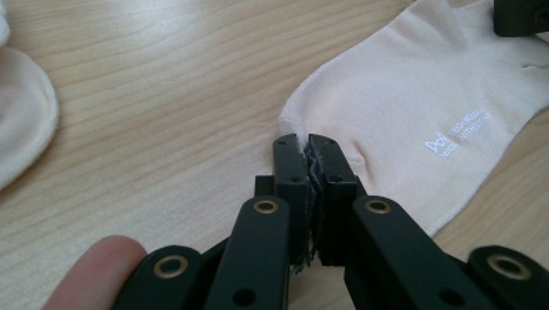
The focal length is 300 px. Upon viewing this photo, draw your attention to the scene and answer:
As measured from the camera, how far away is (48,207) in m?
0.10

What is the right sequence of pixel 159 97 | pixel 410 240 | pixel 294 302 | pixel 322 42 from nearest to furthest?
pixel 410 240 < pixel 294 302 < pixel 159 97 < pixel 322 42

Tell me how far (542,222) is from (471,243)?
38mm

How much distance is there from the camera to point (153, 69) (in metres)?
0.13

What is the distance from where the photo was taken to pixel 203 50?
5.41 inches

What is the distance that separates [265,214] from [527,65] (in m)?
0.18

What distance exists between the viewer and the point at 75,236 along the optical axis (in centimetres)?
9.2

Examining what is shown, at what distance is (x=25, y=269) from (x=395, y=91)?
0.480 feet

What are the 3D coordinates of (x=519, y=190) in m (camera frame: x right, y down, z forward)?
(0.105, 0.015, 0.128)

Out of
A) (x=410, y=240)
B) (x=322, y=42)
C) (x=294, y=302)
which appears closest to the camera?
(x=410, y=240)

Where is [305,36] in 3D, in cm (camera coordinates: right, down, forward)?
(1.6, -6.1, 15.3)

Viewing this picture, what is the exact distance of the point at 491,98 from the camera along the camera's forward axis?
14.4cm

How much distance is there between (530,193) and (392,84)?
7.5 centimetres

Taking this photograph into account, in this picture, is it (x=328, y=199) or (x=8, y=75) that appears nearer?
(x=328, y=199)

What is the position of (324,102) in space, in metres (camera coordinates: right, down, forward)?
(0.020, -0.021, 0.120)

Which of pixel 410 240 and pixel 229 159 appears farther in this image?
pixel 229 159

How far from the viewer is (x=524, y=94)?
0.15 metres

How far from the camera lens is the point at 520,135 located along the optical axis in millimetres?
143

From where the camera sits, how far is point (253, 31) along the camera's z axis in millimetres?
148

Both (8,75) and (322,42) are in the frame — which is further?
(322,42)

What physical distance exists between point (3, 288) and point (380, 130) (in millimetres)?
130

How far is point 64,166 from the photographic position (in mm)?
102

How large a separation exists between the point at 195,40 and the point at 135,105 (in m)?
0.04
